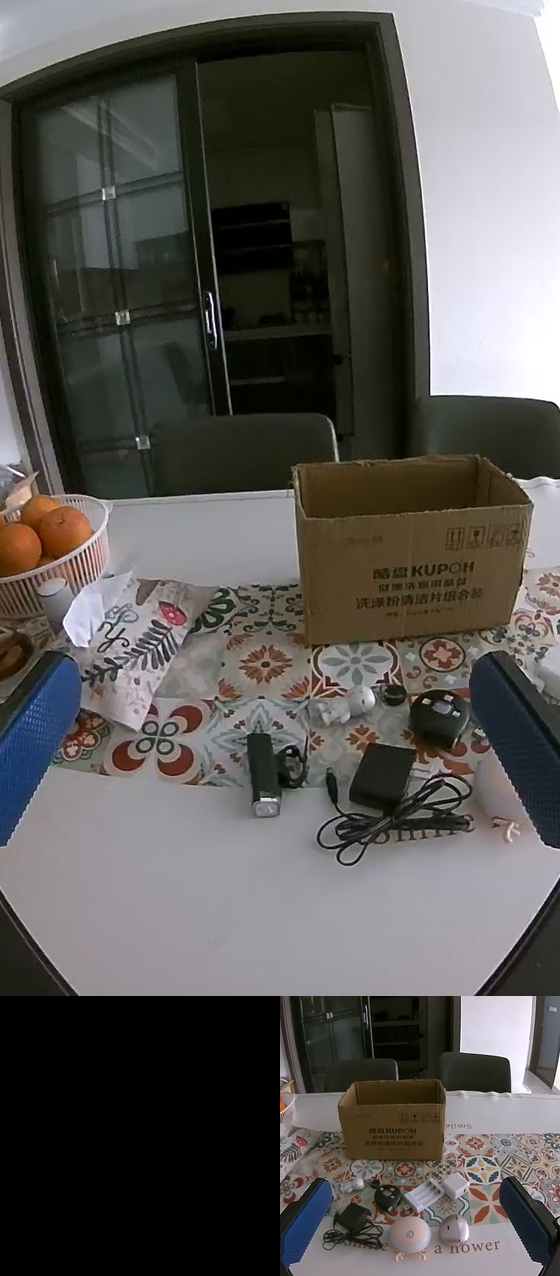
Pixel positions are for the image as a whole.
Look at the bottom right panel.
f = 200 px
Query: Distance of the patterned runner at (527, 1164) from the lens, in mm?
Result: 454mm
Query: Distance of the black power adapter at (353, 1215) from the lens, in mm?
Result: 328mm
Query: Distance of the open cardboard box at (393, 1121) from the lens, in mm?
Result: 428mm
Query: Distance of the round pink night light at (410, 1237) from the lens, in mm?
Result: 290mm
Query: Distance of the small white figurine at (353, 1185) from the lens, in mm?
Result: 398mm
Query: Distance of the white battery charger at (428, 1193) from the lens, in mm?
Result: 395mm
